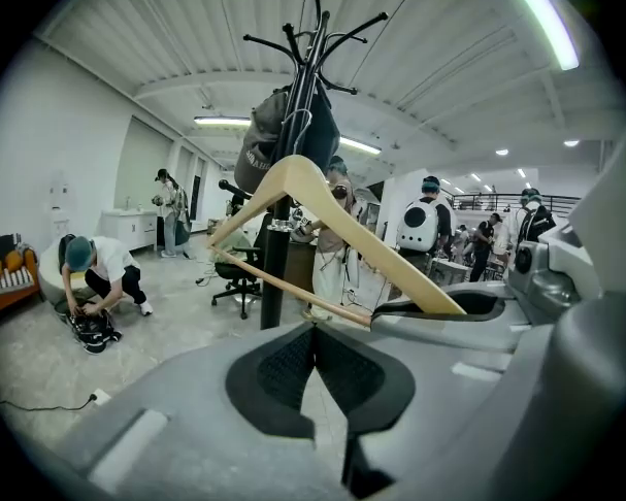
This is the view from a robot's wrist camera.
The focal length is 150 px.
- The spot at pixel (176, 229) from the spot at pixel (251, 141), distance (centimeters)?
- The distance is about 335.6 centimeters.
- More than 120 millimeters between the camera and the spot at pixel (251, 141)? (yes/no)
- Yes.
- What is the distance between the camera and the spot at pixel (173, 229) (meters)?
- About 2.333 meters from the camera.
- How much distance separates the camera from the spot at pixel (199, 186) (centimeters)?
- I'd estimate 413.3 centimeters.
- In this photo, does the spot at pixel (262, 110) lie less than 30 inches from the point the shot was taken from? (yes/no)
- Yes.
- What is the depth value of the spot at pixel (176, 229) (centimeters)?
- Roughly 247.7 centimeters.
